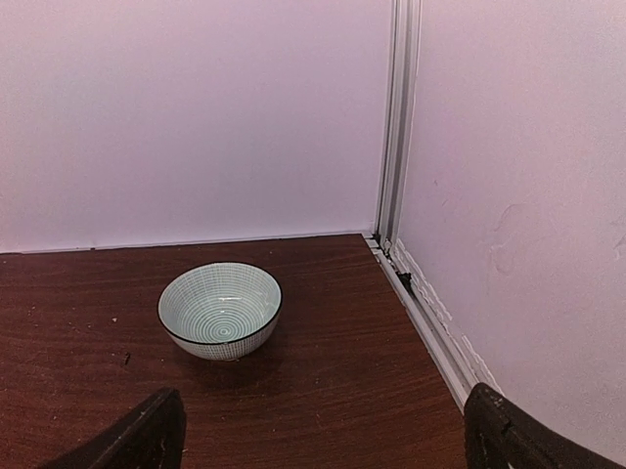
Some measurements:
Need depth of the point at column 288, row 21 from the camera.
Approx. 38 cm.
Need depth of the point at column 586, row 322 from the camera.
Approx. 18 cm.
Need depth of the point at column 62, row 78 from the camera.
Approx. 34 cm.
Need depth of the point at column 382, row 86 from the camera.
Approx. 44 cm.
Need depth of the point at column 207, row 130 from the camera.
Approx. 43 cm.
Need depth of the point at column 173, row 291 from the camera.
Approx. 29 cm.
